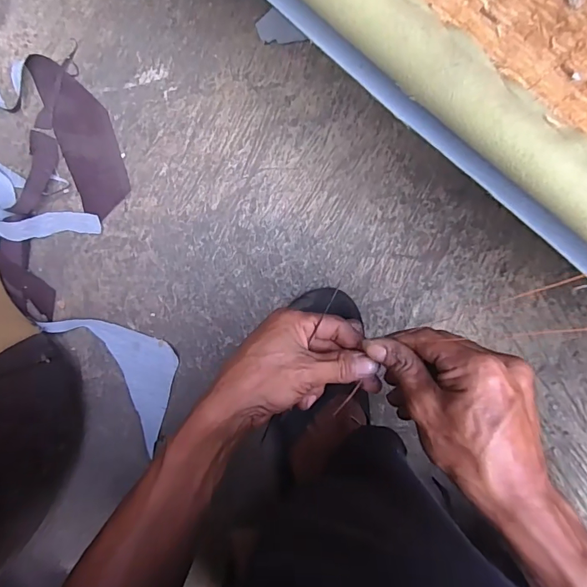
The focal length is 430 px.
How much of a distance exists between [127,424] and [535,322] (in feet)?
1.681

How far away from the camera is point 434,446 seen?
0.304 m

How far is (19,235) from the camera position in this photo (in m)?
0.507

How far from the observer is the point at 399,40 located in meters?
0.226

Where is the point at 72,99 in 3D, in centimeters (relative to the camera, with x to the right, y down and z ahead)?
(-28.0, -24.5, 50.2)

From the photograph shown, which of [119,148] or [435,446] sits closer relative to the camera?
[435,446]

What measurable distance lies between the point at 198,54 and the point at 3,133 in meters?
0.273

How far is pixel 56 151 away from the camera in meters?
0.508

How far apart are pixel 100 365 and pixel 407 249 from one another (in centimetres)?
41.0

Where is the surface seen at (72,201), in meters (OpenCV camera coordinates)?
(-0.283, -0.117, 0.517)

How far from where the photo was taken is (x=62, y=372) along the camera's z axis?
49.5cm

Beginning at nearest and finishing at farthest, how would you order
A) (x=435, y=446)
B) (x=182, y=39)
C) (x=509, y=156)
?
(x=509, y=156)
(x=435, y=446)
(x=182, y=39)

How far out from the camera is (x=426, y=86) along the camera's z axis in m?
0.236

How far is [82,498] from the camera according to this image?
57.6 cm

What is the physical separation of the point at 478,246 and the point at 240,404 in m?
0.347

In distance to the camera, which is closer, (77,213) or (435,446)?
(435,446)

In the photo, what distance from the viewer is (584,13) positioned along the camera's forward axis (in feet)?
0.642

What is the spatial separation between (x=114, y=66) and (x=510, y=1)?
460 millimetres

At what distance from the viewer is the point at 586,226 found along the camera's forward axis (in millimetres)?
248

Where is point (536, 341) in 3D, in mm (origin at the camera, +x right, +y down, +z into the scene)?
(268, 52, 537)

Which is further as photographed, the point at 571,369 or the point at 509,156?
the point at 571,369

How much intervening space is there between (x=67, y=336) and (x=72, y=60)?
354 millimetres

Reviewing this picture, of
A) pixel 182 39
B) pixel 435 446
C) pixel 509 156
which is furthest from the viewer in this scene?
pixel 182 39
